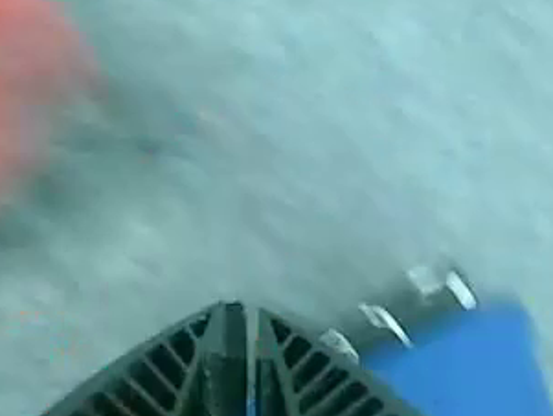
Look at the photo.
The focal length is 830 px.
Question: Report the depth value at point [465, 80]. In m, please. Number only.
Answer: 0.474

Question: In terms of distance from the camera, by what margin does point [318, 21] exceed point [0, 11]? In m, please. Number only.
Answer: 0.080

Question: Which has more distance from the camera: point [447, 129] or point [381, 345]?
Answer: point [447, 129]

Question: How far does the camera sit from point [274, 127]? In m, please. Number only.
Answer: 0.406

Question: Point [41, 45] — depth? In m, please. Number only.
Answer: 0.354

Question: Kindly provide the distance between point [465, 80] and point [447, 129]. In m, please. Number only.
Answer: 0.035

